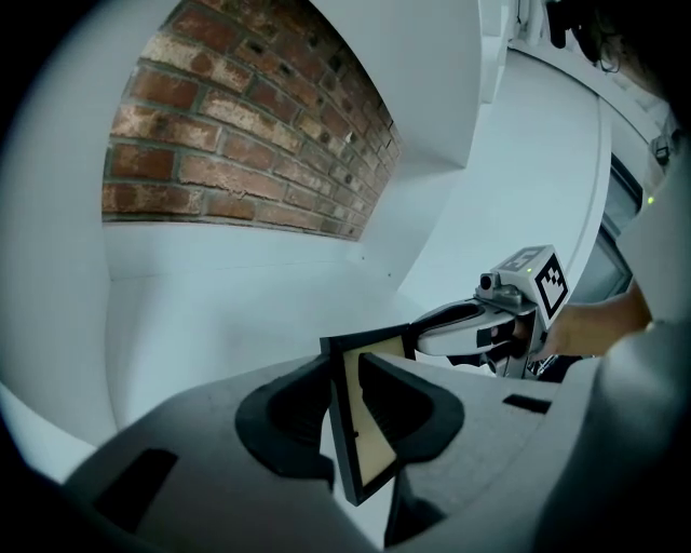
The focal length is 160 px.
<question>does the camera sit more than 11 cm from the brick wall panel located at column 249, row 139
1) No
2) Yes</question>
<answer>2</answer>
<question>Which sits in front relative to the camera, the spot at pixel column 416, row 233 or the spot at pixel column 253, row 159?
1) the spot at pixel column 253, row 159
2) the spot at pixel column 416, row 233</question>
<answer>1</answer>
<question>From where the camera is, is the spot at pixel column 462, row 139 the more distant one compared to the spot at pixel column 349, row 256?
1) Yes
2) No</question>
<answer>2</answer>
